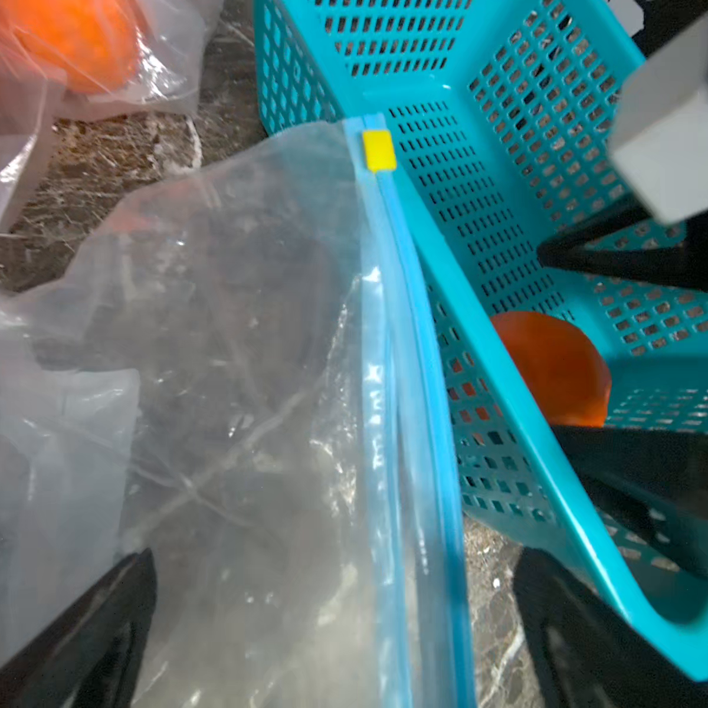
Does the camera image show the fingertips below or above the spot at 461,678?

The fingertips appear above the spot at 461,678 in the camera image.

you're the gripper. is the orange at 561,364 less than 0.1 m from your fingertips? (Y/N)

N

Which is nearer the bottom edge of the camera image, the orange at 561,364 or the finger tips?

The finger tips are closer to the bottom edge than the orange at 561,364.

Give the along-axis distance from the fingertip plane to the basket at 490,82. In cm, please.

Around 33.5 cm forward.

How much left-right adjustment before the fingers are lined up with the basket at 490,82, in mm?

For the basket at 490,82: 138 mm right.

